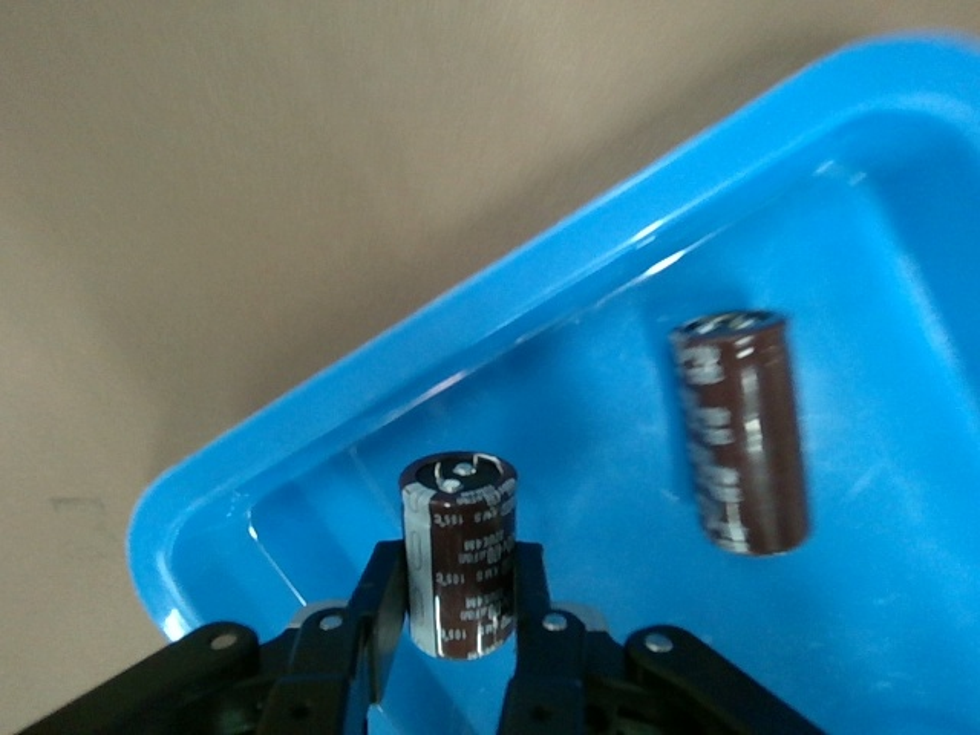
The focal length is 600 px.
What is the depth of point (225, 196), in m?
0.17
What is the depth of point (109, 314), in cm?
18.8
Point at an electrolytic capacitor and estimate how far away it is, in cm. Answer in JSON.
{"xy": [457, 556], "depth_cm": 13.6}
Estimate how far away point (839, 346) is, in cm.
16.6
